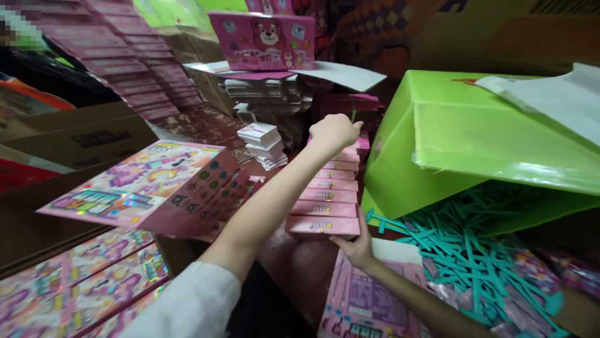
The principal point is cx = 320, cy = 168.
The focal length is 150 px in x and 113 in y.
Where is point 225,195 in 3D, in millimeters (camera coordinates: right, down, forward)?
(-187, 70, 294)

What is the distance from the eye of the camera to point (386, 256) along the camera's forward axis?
1.187 feet

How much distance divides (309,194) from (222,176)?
173 millimetres

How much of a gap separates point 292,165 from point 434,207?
0.481 m

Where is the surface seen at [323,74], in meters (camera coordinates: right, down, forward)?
(0.008, -0.329, 0.397)

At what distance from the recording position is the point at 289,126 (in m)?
0.550

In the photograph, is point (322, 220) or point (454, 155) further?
point (322, 220)

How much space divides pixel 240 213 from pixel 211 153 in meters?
0.149

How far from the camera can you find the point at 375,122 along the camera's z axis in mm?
594

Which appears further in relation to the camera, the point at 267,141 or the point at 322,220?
the point at 267,141

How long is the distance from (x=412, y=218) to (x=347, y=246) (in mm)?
254

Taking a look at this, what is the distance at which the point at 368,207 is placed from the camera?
0.463 meters

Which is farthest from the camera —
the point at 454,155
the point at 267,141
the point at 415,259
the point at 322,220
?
the point at 267,141

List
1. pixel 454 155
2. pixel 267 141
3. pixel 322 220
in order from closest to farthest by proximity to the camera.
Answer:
pixel 454 155
pixel 322 220
pixel 267 141

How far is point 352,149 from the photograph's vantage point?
418 millimetres

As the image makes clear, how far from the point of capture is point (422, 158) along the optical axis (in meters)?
0.168

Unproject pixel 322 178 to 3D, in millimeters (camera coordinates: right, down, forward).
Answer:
(5, 31, 343)

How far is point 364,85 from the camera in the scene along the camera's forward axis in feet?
1.275

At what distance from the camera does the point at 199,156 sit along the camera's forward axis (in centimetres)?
25.0

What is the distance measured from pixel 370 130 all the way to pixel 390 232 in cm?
47.5

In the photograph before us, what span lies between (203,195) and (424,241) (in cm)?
51.5

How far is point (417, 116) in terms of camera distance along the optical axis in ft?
0.733
